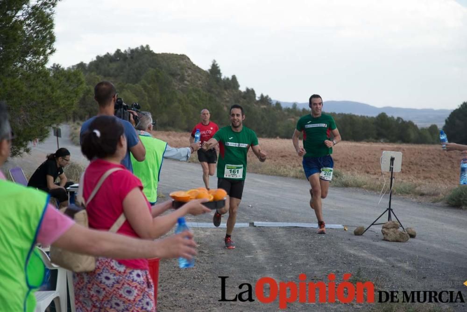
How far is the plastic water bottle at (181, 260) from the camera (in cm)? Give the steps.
Endpoints: (180, 217), (187, 268)
Actual span ~ 29.2 cm
Span in pixels = sqrt((187 - 180)**2 + (268 - 217)**2) = 51 px
Focal length ~ 590 px
Distance = focal length * actual span / span in pixels = 590 * 29.2 / 51 = 337.8 cm
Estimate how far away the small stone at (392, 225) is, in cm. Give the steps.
Endpoints: (381, 226), (400, 226)
Actual span ~ 32.2 cm
Span in pixels = 400 - 381 = 19 px
Distance = focal length * actual span / span in pixels = 590 * 32.2 / 19 = 999.9 cm
